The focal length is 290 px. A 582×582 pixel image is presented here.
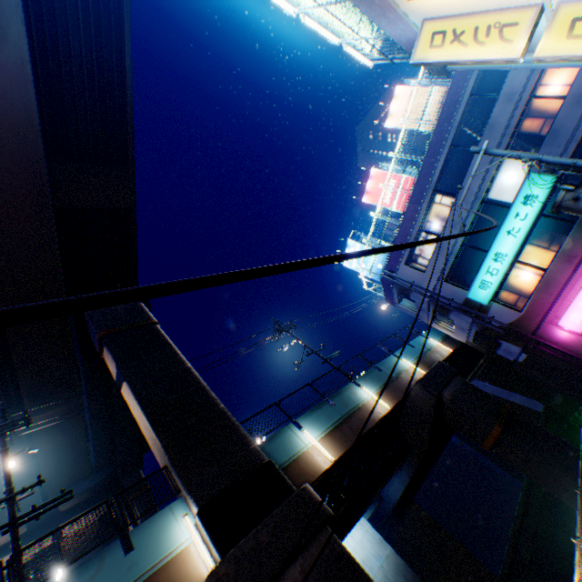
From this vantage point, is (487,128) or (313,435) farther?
(487,128)

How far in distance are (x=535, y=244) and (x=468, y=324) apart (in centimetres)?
606

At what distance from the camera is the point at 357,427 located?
47.4ft

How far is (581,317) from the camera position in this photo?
1552 centimetres

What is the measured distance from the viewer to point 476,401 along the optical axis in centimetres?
1689

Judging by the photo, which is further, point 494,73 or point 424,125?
point 424,125

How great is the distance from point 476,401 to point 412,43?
17.6m

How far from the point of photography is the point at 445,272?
19.9 m

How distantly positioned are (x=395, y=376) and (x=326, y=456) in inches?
322

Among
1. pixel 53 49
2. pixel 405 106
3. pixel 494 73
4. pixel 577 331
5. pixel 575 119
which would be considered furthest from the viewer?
pixel 405 106

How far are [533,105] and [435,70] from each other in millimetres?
11359

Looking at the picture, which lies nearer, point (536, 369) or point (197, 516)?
point (197, 516)

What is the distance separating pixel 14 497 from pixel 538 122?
2849 cm

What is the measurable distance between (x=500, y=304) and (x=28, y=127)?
85.4 ft

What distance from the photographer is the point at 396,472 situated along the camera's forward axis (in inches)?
760

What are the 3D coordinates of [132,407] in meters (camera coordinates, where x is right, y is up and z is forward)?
(-7.31, -5.38, 13.40)

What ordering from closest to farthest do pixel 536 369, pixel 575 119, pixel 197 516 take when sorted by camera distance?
pixel 197 516 < pixel 575 119 < pixel 536 369

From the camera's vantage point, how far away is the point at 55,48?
13125 millimetres

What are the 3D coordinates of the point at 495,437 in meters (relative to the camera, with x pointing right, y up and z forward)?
(10.68, -7.68, 15.23)

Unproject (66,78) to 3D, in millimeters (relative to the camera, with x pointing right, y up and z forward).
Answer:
(-10616, 10056, 13781)

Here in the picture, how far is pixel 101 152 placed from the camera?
52.0 feet

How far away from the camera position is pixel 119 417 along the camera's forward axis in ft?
68.7

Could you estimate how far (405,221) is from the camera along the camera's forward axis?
2123cm
